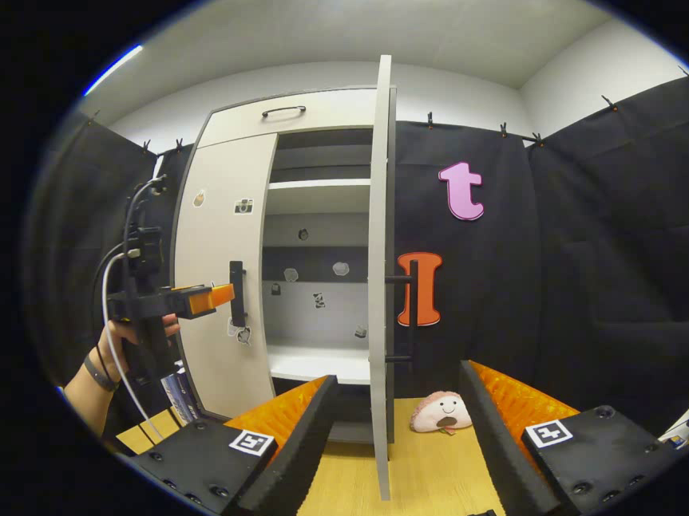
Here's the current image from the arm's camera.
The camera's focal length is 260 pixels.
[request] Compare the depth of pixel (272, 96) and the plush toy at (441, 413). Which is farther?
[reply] The plush toy at (441, 413).
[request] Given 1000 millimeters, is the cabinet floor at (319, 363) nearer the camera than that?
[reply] Yes.
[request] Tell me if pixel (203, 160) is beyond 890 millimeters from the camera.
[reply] No.
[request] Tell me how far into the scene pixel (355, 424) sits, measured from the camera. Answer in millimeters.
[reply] 655 millimeters.
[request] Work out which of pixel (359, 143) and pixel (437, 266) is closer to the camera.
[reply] Pixel (359, 143).
